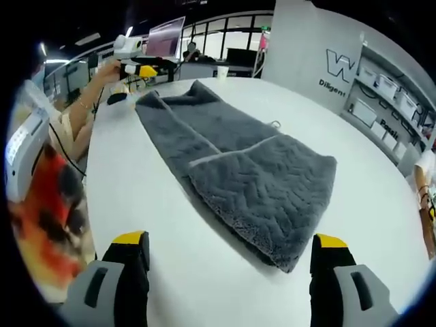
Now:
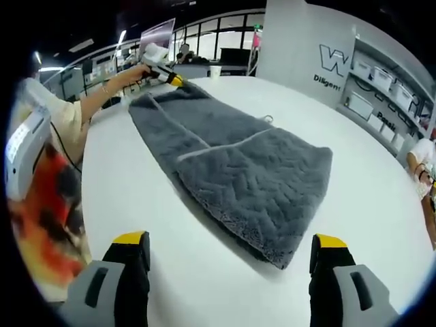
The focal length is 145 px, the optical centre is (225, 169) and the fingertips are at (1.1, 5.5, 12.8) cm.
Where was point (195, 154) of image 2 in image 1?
[206, 160]
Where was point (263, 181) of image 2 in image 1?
[272, 189]
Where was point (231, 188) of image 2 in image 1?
[242, 195]
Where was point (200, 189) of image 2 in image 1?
[213, 196]
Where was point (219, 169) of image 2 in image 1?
[231, 176]
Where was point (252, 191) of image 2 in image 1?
[262, 199]
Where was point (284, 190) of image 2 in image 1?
[291, 198]
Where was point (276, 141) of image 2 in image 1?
[284, 149]
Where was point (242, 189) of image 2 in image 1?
[253, 197]
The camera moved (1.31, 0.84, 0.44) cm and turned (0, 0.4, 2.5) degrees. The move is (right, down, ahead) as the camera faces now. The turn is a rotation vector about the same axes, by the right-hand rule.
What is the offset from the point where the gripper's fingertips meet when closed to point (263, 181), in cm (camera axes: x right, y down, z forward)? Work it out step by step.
Match in image 1: (272, 189)
Lens distortion: small
Without the rotation = (272, 189) rotated by (0, -0.4, -2.5) degrees = (272, 187)
Disparity in x = 272 - 263 = 9 px, too small to triangulate
Depth ~ 17.5 cm
Right of the camera = (x - centre x) * depth / focal length = (263 - 225) * 17.5 / 145 = 4.6 cm
Down from the camera = (y - centre y) * depth / focal length = (181 - 169) * 17.5 / 145 = 1.4 cm
From the fingertips = (right, down, depth) - fingertips = (4.6, 1.4, 17.5) - (1.1, 5.5, 12.8) = (3.5, -4.1, 4.7) cm
Between the fingers? no
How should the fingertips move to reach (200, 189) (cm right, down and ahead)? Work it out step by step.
Match in image 1: (213, 196)
Lens distortion: small
Without the rotation = (213, 196) rotated by (0, -0.4, -2.5) degrees = (213, 197)
Disparity in x = 213 - 200 = 13 px
Pixels from centre = 213 - 225 = -12 px
Depth = (focal length * move right - pixels from centre * move ahead) / disparity = (145 * 1.31 - (-12) * 0.44) / 13 = (189.95 - (-5.28)) / 13 = 195.23 / 13 = 15.0 cm
Right of the camera = (x - centre x) * depth / focal length = (200 - 225) * 15.0 / 145 = -2.6 cm
Down from the camera = (y - centre y) * depth / focal length = (189 - 169) * 15.0 / 145 = 2.1 cm
From the fingertips = (right, down, depth) - fingertips = (-2.6, 2.1, 15.0) - (1.1, 5.5, 12.8) = (-3.7, -3.4, 2.2) cm
Between the fingers? no
